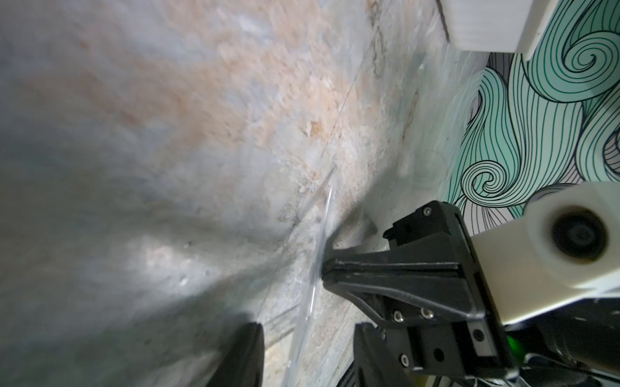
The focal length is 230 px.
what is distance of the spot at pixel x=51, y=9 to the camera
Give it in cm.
approximately 4 cm
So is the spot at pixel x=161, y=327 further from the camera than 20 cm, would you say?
no
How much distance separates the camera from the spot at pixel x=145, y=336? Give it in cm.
approximately 6 cm
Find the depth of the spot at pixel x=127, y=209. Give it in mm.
approximately 50 mm
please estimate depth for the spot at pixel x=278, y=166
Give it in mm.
approximately 84 mm
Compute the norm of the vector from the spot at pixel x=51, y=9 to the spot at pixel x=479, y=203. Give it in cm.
approximately 81 cm
